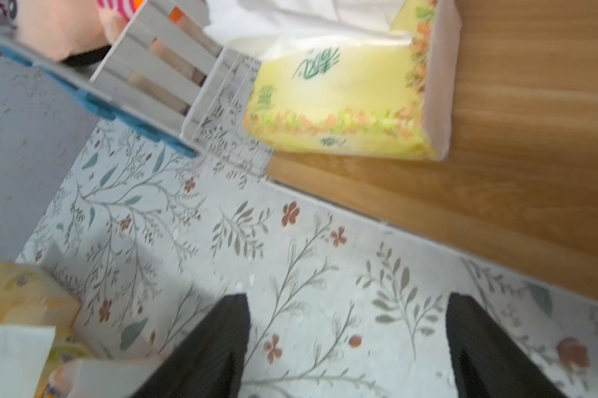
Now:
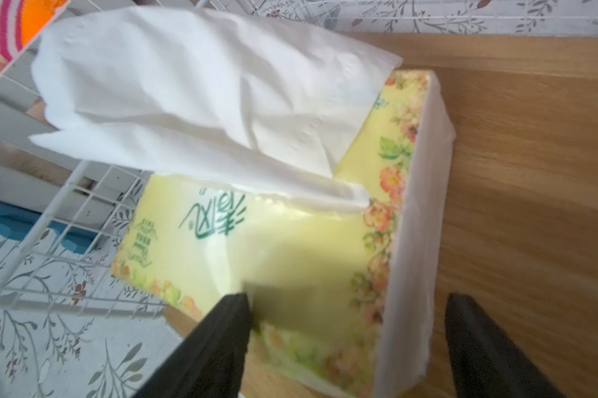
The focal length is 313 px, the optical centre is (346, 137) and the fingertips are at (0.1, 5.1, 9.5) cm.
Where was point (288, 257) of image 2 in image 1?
[366, 74]
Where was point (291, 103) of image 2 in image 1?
out of view
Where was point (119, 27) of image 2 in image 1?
out of view
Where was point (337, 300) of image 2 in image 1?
[398, 86]
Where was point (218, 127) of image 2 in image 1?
[315, 14]
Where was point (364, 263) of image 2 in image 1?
[412, 67]
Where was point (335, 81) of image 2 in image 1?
out of view
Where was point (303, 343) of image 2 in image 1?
[380, 111]
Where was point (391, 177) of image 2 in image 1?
[423, 26]
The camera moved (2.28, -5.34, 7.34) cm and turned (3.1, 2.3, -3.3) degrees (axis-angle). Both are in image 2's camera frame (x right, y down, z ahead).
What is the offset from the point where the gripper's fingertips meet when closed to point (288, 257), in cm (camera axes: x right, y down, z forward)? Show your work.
Same point in image 1: (366, 74)
Lens distortion: small, but non-square pixels can throw off triangulation
Depth ≈ 9.0 cm
Right of the camera ≈ -1.7 cm
Down from the camera ≈ 3.2 cm
From the fingertips = (right, down, depth) − fingertips = (-1.7, 3.2, 9.0) − (0.1, 5.1, 9.5) = (-1.8, -1.9, -0.5) cm
Between the fingers? no
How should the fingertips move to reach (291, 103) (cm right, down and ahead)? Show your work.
Same point in image 1: out of view, so can't triangulate
Depth ≈ 10.6 cm
Right of the camera = (x − centre x) × depth ÷ focal length = (291 − 346) × 10.6 ÷ 313 = -1.9 cm
Down from the camera = (y − centre y) × depth ÷ focal length = (103 − 137) × 10.6 ÷ 313 = -1.2 cm
From the fingertips = (right, down, depth) − fingertips = (-1.9, -1.2, 10.6) − (0.1, 5.1, 9.5) = (-2.0, -6.3, 1.1) cm
Between the fingers? no
